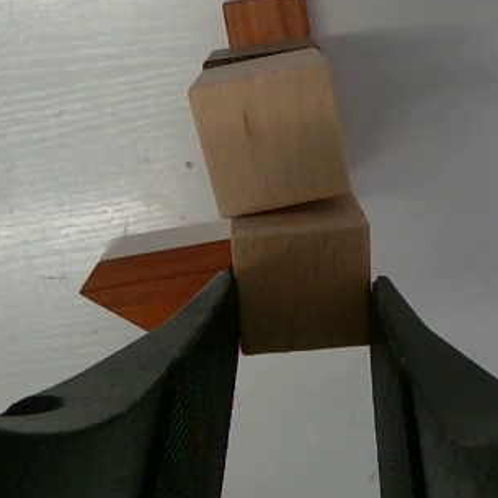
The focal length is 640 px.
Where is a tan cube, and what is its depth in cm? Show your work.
Pixel: (265, 115)
Opposite edges: (203, 147), (339, 117)
Apparent span = √((339 − 203)² + (147 − 117)²) = 139 px
True span ≈ 2.9 cm
Depth = focal length × true span ÷ apparent span = 640 × 2.9 ÷ 139 = 13.4 cm
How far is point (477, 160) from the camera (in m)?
0.27
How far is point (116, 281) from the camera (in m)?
0.25
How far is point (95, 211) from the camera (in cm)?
26.0
